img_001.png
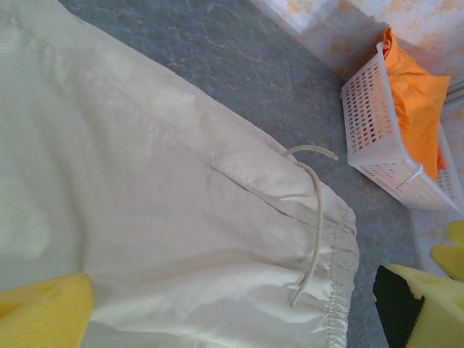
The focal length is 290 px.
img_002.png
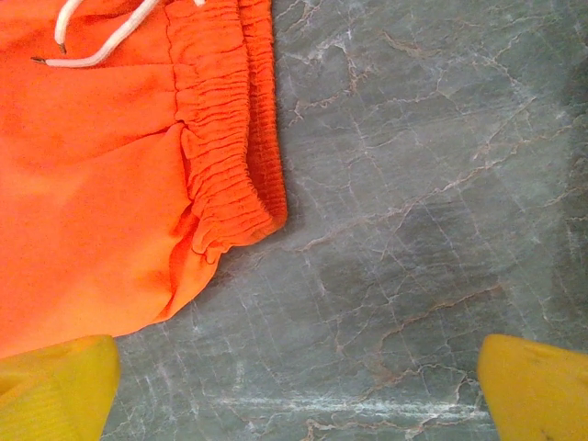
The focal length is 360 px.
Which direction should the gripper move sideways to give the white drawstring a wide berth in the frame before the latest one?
left

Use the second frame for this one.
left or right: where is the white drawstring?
left

